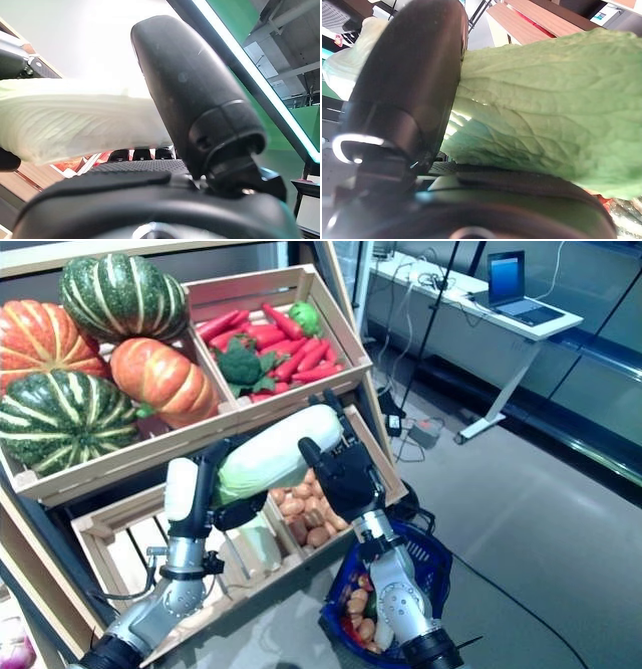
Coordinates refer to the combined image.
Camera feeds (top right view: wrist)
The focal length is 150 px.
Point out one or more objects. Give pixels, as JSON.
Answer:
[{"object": "leaves", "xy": [547, 109]}]

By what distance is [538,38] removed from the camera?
380 mm
